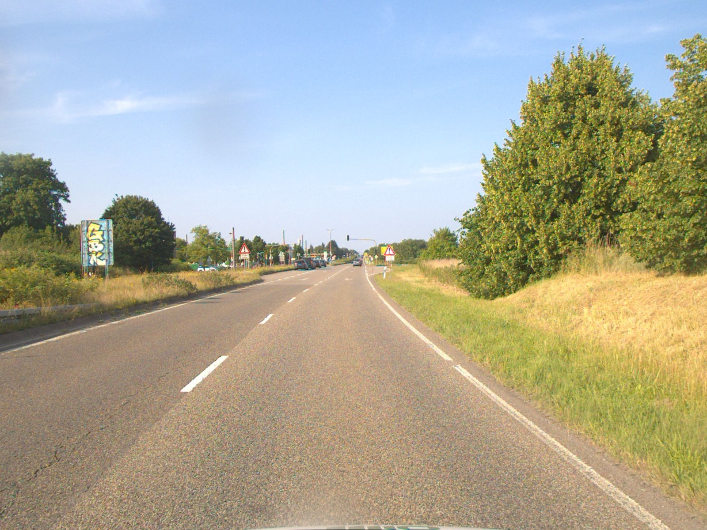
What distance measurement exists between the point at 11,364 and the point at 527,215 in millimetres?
19160

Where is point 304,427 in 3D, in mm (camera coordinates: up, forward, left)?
(-1414, 6528, 452)

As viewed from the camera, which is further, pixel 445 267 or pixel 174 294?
pixel 445 267

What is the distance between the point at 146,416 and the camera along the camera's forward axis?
680 cm

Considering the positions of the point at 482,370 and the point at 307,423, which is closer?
the point at 307,423

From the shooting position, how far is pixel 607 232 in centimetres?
2320

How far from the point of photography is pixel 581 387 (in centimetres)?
759

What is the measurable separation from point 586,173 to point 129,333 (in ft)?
55.8

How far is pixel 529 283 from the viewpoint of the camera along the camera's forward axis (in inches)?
991

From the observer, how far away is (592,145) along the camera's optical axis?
987 inches

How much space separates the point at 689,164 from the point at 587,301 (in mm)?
3695

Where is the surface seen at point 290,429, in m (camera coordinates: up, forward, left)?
(-1.40, 6.38, 0.56)

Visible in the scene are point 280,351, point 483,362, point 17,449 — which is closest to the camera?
point 17,449

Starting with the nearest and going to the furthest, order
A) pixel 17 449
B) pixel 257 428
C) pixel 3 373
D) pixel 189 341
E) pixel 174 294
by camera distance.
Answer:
1. pixel 17 449
2. pixel 257 428
3. pixel 3 373
4. pixel 189 341
5. pixel 174 294

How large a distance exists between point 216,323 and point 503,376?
360 inches

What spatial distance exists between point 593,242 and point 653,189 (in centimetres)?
1023

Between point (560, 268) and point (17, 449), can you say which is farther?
point (560, 268)

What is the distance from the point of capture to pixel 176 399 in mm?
7769

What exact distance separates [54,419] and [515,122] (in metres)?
24.6

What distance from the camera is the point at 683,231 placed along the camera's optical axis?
14.7 meters

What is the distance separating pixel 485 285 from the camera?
26.7m

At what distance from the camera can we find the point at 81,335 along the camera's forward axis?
46.4 feet

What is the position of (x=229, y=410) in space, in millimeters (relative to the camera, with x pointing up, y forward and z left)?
(-1394, 7149, 1237)
